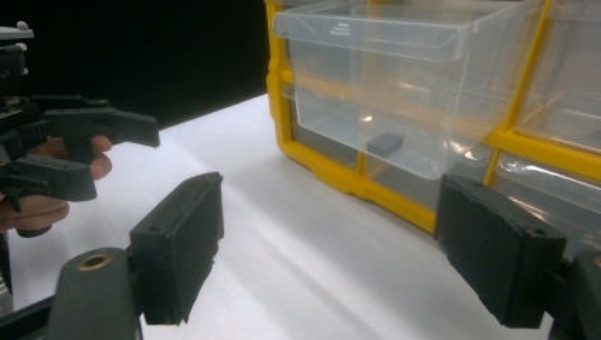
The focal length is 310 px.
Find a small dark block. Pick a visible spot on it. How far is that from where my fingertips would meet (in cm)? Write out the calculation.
Where the fingertips would meet: at (324, 187), depth ≈ 11.2 cm
Small dark block: at (386, 143), depth ≈ 18.6 cm
Ahead = object depth - fingertip depth = 18.6 - 11.2 = 7.4 cm
Right of the fingertips ≈ 4.3 cm
Down from the fingertips ≈ -2.2 cm
Straight-line distance = √(ahead² + right² + down²) = √(7.4² + 4.3² + (-2.2)²) = 8.8 cm
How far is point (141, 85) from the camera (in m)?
0.500
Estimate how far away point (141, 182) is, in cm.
39.6
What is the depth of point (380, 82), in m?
0.175
